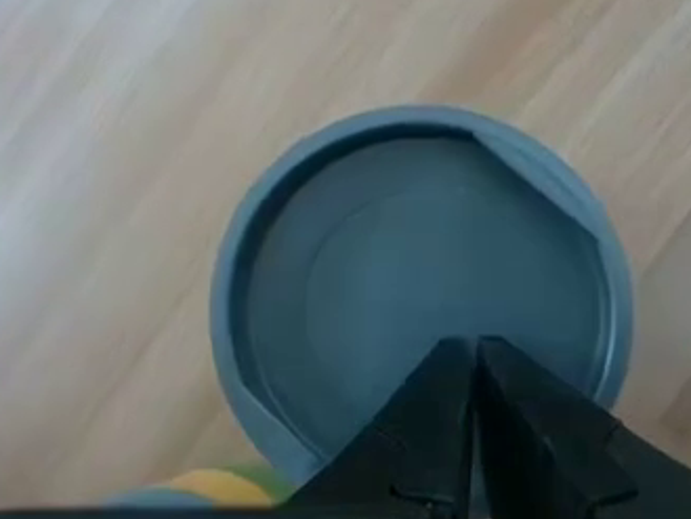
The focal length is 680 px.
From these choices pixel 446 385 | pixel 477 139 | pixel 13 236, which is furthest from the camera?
pixel 13 236

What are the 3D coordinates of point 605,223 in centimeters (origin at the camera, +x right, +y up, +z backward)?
(4.0, 0.5, -10.0)

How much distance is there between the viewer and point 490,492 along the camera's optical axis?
90 millimetres

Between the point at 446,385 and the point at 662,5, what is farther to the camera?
the point at 662,5

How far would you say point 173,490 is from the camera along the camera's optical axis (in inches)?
5.47

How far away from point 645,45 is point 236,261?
0.365 ft

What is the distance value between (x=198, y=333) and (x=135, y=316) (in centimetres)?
1.9

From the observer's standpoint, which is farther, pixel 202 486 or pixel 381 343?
pixel 202 486

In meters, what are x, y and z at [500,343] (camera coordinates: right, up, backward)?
(0.023, -0.012, -0.100)

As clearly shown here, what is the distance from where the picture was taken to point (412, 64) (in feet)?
0.56

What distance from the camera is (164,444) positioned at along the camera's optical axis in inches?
6.99

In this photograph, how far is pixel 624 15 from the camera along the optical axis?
0.16 meters

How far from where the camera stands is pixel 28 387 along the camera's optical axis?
190 mm

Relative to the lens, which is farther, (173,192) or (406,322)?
(173,192)

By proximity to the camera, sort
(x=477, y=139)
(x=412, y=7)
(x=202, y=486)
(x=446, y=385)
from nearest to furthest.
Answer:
1. (x=446, y=385)
2. (x=477, y=139)
3. (x=202, y=486)
4. (x=412, y=7)

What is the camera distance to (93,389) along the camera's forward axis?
7.27 inches

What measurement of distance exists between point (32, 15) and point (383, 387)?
0.16 metres

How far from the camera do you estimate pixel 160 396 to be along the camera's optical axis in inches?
7.07

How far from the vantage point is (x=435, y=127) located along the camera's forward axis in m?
0.10

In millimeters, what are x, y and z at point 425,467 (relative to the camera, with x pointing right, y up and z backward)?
(8, -20, -64)

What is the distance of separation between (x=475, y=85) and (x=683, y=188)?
2.17 inches

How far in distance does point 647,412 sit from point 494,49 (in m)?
0.11

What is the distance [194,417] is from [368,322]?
0.08 m
